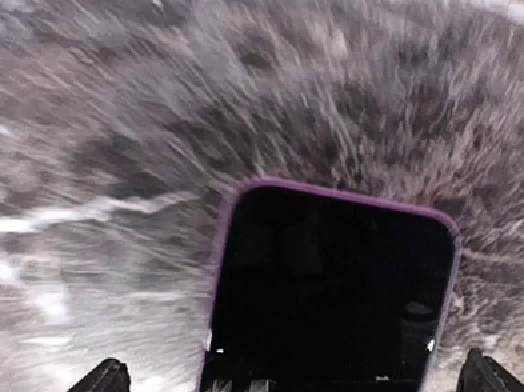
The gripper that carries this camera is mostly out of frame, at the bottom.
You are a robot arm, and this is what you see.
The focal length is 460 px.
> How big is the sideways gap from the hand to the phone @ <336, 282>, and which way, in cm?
1.2 centimeters right.
